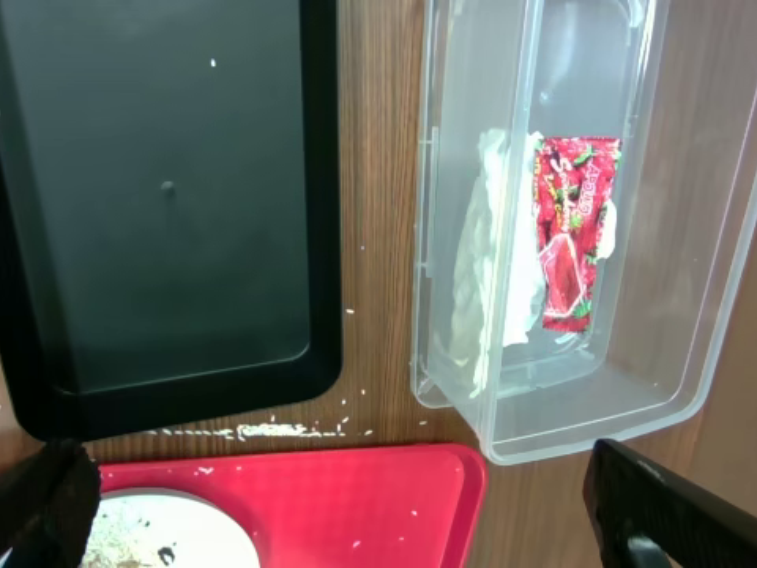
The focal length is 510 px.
Robot self-check: advance 30 cm in gripper direction; still short of the black tray near (139, 111)? Answer yes or no.
Answer: No
Horizontal and vertical move so the jaws point at the black tray near (139, 111)?
Answer: Left: 11.1 cm; up: 3.5 cm
Where is the red serving tray near (377, 505) relative to my fingertips, in my own frame?
Answer: Right: 3.0 cm; down: 27.9 cm; forward: 23.0 cm
What is the separation between the fingertips and the red wrapper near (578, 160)?
Answer: Around 30.9 cm
